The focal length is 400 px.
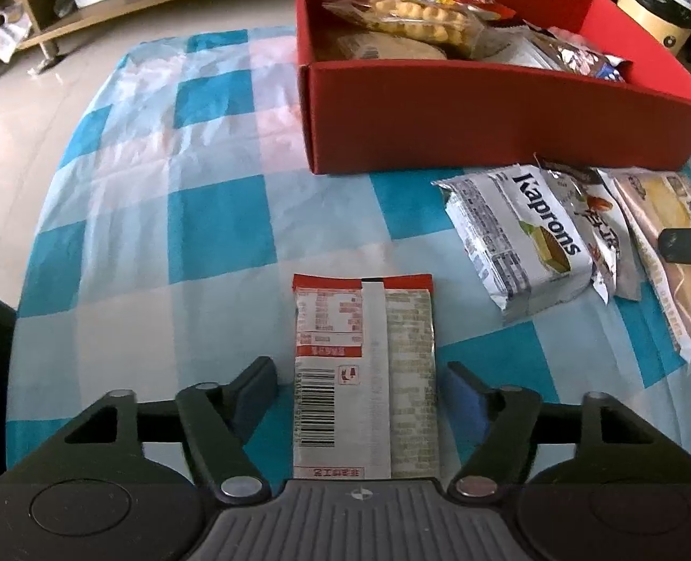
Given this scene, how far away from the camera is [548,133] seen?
0.618 ft

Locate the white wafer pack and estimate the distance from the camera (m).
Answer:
[517, 237], 0.174 m

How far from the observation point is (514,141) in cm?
19.3

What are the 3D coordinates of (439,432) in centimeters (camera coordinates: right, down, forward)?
(3.8, 6.2, 15.2)

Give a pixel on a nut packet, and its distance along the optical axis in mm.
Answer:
(599, 227), 179 mm

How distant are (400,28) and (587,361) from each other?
0.21 m

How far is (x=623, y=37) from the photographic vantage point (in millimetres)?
237

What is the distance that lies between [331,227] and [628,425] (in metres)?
0.15

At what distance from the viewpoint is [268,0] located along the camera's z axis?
814 millimetres

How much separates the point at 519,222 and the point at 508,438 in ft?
0.43

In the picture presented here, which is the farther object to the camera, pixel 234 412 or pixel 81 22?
pixel 81 22

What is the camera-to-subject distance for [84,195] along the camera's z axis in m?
0.20

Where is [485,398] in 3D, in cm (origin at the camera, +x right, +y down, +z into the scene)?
(4.0, 3.4, 10.6)

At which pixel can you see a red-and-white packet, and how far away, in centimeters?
(365, 376), 15.5 centimeters

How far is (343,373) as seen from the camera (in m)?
0.16

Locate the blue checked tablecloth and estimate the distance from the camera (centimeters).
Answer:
(150, 216), 19.6 centimeters

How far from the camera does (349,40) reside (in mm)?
206

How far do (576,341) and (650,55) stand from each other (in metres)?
0.26

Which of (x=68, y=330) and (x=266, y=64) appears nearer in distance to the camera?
(x=68, y=330)

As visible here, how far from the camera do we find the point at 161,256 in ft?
0.61

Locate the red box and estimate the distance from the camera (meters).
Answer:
(496, 115), 0.176 meters

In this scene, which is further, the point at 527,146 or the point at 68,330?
the point at 527,146
